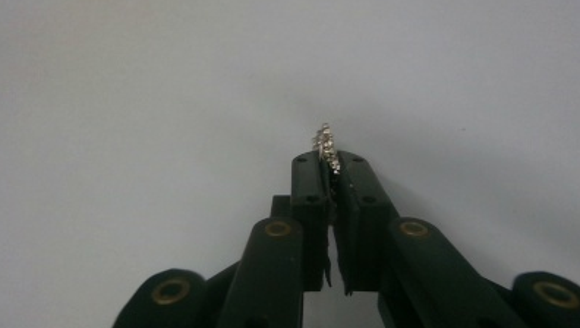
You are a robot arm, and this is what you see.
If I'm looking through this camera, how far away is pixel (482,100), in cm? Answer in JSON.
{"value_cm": 13.8}
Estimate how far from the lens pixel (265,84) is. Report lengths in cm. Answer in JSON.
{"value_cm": 15.9}
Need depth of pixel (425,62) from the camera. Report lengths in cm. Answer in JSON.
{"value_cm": 15.0}
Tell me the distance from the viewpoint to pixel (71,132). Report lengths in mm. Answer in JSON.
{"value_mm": 165}
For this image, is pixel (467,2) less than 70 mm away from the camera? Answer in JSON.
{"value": false}
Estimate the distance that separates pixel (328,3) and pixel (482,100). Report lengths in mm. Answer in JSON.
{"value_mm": 95}
